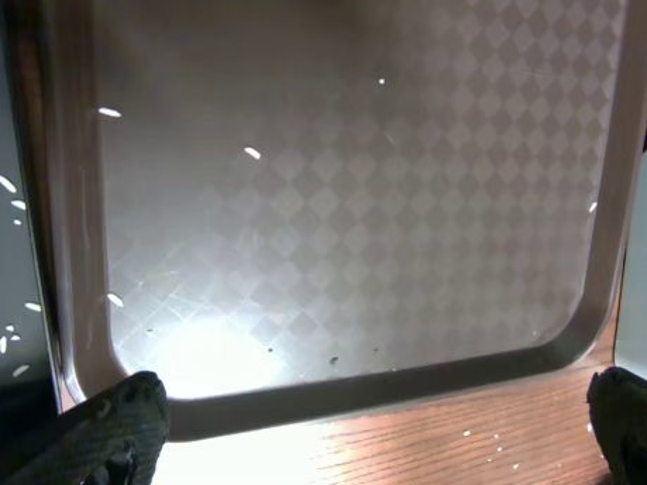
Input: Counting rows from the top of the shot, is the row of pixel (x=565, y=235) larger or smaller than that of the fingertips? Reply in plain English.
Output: The row number is smaller for pixel (x=565, y=235).
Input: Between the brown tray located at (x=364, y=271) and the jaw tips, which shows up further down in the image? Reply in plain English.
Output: The jaw tips are further down in the image.
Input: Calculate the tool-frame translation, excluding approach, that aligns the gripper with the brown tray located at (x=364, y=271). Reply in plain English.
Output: The in-plane displacement from the gripper axis to the brown tray located at (x=364, y=271) amounts to 0.5cm left and 4.7cm down.
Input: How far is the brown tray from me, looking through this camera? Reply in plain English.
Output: From the viewpoint of this photo, the brown tray is 23.1cm away.
